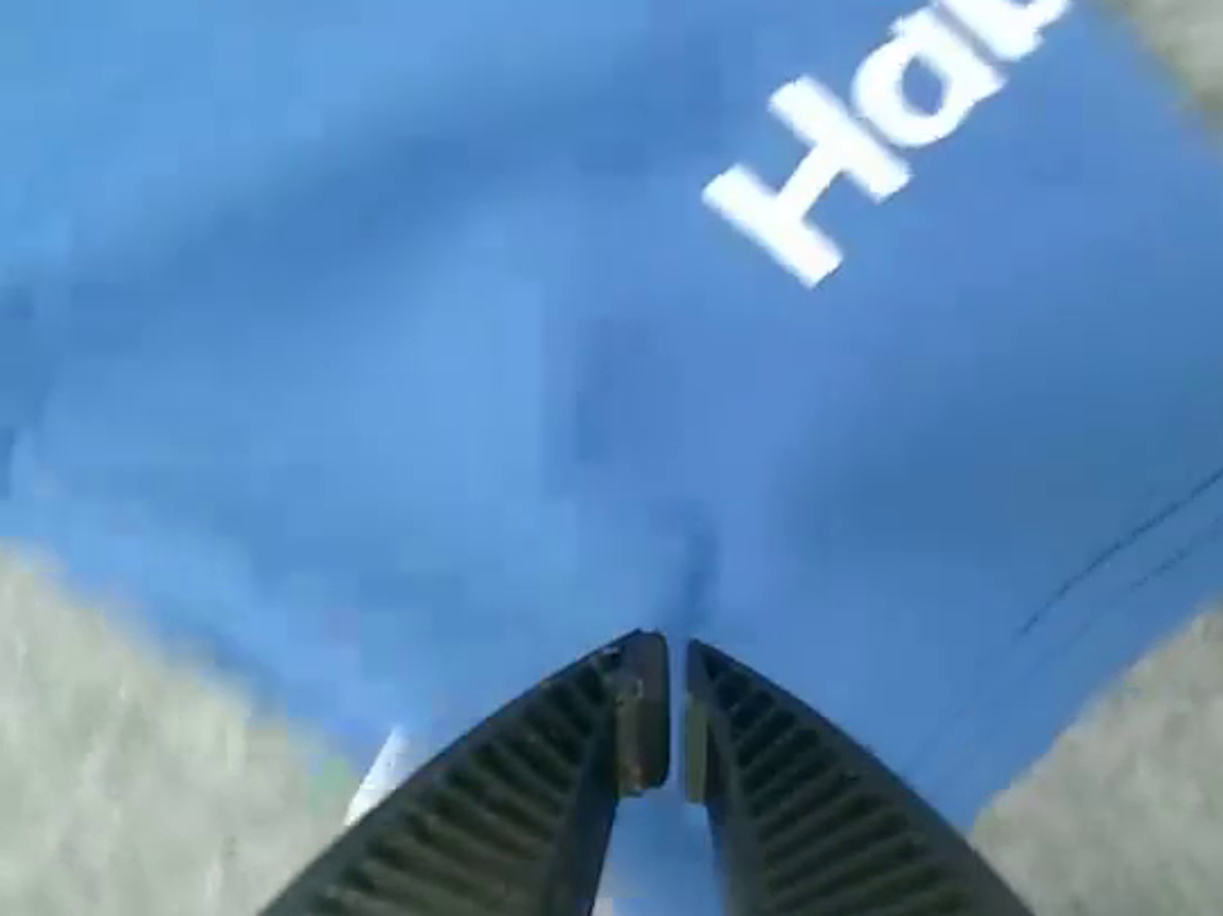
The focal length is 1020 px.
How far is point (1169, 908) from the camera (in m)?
0.193
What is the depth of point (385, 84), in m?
0.135
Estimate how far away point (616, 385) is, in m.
0.146
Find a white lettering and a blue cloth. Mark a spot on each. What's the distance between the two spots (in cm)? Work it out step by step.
White lettering: at (903, 118), depth ≈ 13.8 cm
Blue cloth: at (561, 295), depth ≈ 14.2 cm
Difference across the image ≈ 5.2 cm
Depth difference = 14.2 − 13.8 = 0.4 cm
Straight-line distance = √(difference across the image² + depth difference²) = √(5.2² + 0.4²) = 5.2 cm
